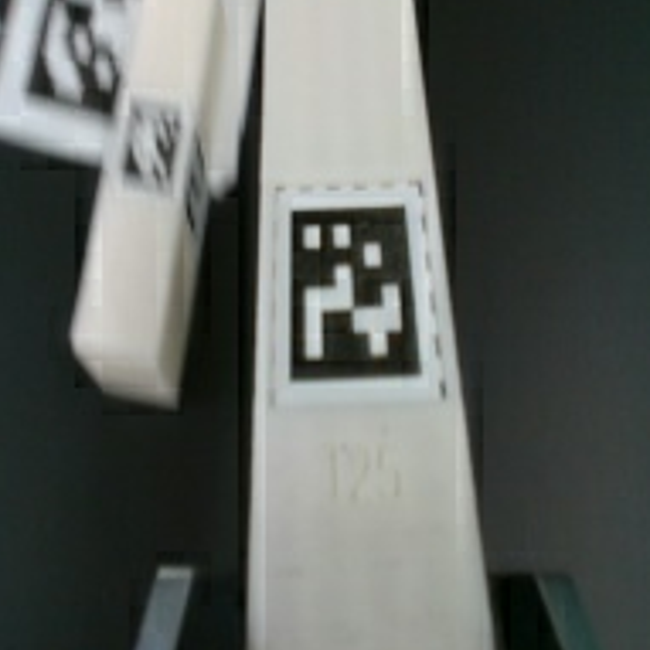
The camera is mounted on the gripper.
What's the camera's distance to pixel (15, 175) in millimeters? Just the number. 236
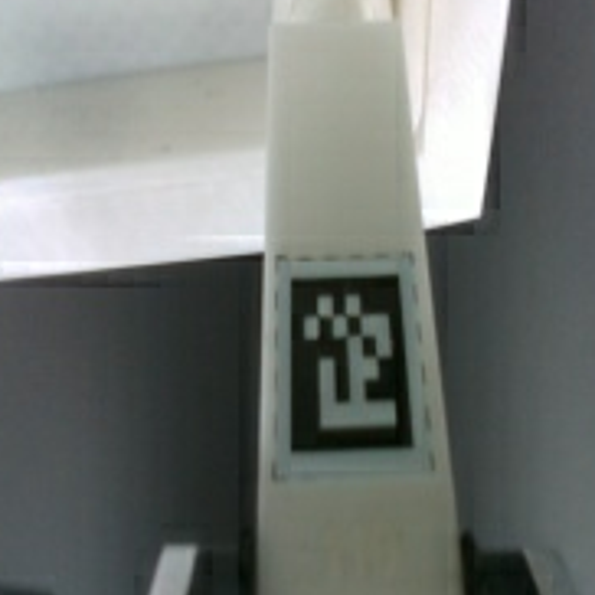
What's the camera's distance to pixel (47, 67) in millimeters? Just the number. 181
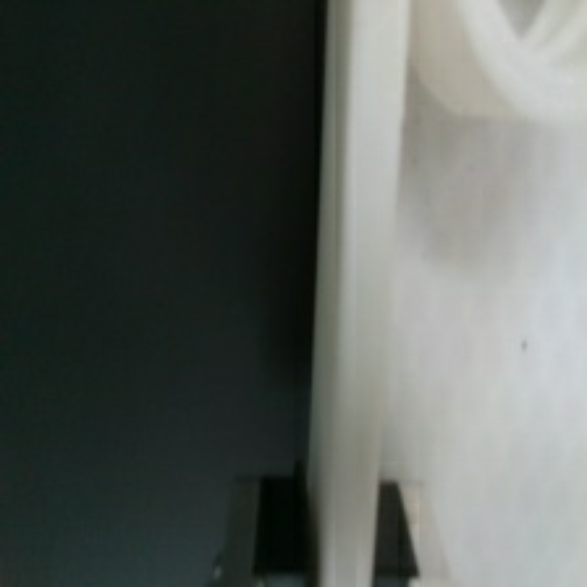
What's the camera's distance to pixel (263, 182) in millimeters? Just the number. 104
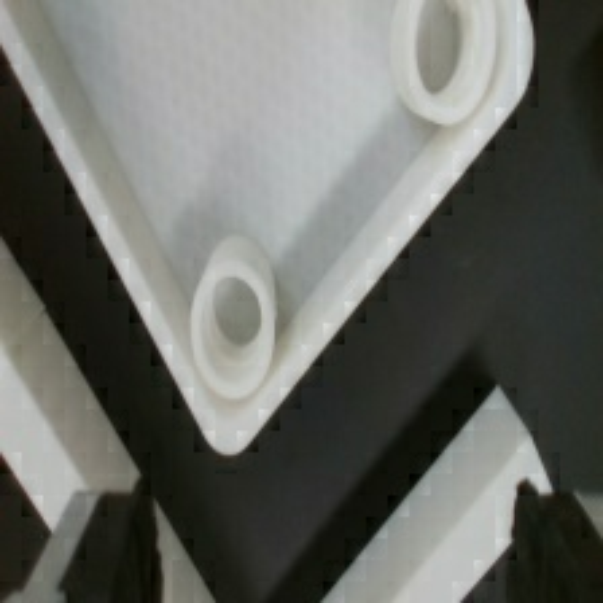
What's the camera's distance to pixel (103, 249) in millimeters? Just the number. 187
